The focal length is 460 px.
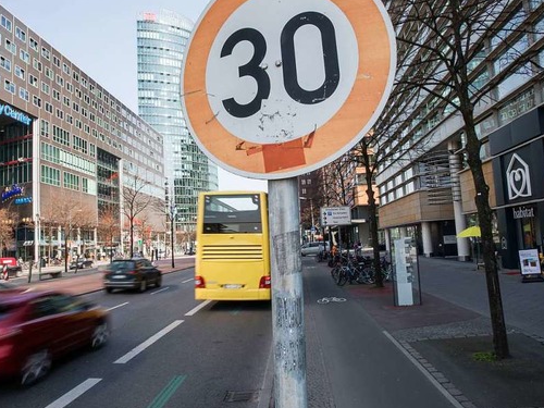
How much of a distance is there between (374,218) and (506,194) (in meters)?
9.30

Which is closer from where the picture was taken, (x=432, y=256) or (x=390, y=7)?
(x=390, y=7)

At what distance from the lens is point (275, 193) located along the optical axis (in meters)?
1.83

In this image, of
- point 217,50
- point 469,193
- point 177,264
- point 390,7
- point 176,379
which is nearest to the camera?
point 217,50

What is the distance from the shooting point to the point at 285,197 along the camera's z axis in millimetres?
1826

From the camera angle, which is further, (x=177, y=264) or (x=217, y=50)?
(x=177, y=264)

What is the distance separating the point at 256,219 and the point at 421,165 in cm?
2689

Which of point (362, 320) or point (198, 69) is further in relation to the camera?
point (362, 320)

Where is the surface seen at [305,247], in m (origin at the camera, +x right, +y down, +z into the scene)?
(4.07, 5.39, 57.18)

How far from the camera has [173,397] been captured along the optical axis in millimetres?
6019

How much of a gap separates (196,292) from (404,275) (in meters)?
6.24

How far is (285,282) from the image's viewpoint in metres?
1.81

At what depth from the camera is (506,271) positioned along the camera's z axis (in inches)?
923

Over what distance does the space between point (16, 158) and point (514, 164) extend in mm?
61505

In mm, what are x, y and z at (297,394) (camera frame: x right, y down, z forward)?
(96, 730, 1779)

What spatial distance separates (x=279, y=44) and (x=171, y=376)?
632cm

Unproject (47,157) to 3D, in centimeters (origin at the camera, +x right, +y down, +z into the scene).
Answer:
(-3168, -659, 6258)

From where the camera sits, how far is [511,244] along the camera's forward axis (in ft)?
80.3

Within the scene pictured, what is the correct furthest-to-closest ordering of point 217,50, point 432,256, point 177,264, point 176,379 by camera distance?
point 177,264
point 432,256
point 176,379
point 217,50

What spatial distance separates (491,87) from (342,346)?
5.43m

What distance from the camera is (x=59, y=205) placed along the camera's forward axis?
58349 millimetres

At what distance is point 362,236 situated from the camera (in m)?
78.5

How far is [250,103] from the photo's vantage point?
1.85 metres
